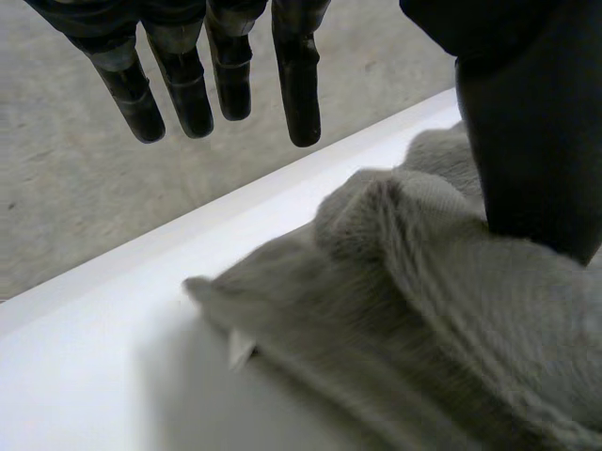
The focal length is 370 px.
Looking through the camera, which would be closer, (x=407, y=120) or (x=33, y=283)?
(x=33, y=283)

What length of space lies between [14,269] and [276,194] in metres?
0.34

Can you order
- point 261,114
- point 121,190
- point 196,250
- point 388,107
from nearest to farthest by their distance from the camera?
point 196,250, point 121,190, point 261,114, point 388,107

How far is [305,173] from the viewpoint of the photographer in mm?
566

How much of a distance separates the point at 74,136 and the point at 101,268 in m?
0.17

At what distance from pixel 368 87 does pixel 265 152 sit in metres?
0.26

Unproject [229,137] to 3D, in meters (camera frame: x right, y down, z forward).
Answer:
(-0.115, -0.143, 0.581)

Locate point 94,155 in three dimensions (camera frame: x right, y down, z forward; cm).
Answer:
(-27.3, -9.7, 48.3)

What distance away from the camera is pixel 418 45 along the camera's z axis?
782mm

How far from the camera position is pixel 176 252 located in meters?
0.43

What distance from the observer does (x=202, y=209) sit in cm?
55.0

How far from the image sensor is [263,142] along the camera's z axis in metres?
0.61

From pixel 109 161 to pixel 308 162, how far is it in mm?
300

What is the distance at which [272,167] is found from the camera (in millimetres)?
627

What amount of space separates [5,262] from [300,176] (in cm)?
39.6

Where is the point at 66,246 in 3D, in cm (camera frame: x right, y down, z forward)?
(-30.7, 2.4, 47.7)

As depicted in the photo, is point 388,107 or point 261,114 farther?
point 388,107

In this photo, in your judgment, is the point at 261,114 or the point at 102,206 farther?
the point at 261,114

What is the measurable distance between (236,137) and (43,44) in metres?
0.27

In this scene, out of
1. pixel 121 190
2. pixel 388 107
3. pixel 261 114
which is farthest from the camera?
pixel 388 107

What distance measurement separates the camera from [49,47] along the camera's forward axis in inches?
17.47

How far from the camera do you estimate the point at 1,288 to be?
44.5cm

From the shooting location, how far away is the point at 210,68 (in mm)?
553
